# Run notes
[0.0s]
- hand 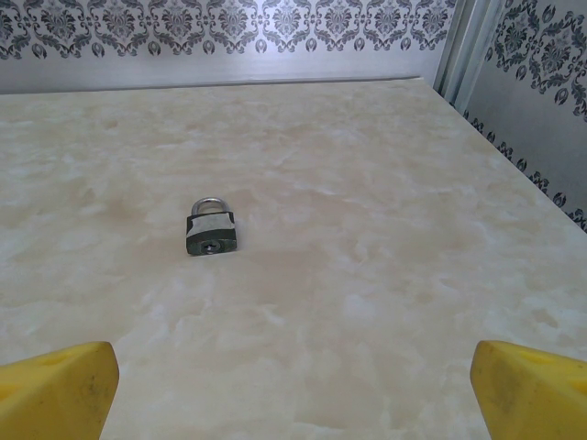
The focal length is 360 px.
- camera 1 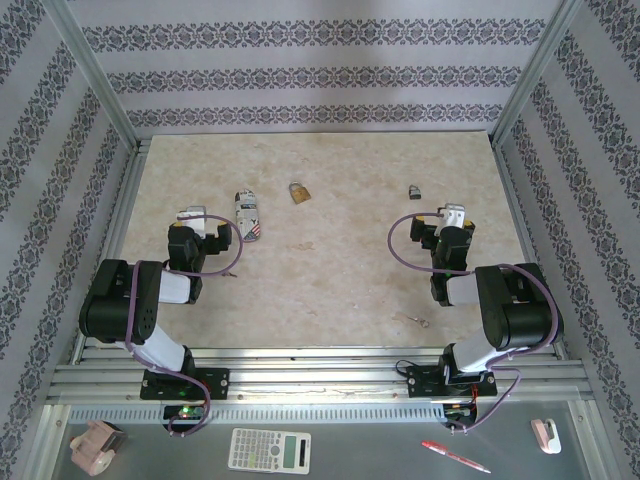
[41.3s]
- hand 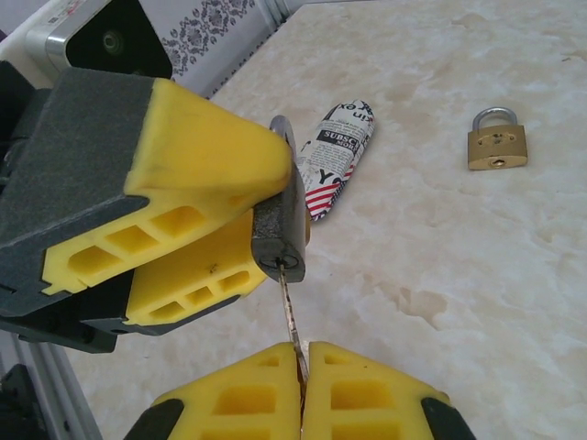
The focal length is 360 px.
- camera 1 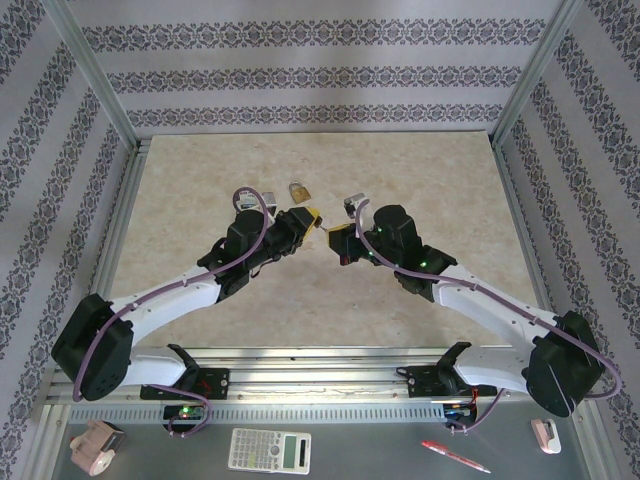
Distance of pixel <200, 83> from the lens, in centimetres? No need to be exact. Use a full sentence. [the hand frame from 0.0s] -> The distance between the camera and pixel <200, 83> comes out to 43 cm.
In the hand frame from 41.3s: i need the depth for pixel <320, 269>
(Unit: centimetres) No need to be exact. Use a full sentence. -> Along the camera's viewing axis, pixel <320, 269> is 35 cm out.
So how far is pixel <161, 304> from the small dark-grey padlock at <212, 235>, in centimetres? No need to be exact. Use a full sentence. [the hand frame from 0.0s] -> The actual distance between pixel <161, 304> and the small dark-grey padlock at <212, 235> is close to 5 cm.
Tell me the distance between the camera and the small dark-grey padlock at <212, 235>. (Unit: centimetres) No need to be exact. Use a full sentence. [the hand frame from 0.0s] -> Seen from the camera, the small dark-grey padlock at <212, 235> lies at a depth of 23 cm.
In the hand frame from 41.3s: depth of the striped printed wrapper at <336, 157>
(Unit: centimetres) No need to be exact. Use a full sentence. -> The depth of the striped printed wrapper at <336, 157> is 39 cm.
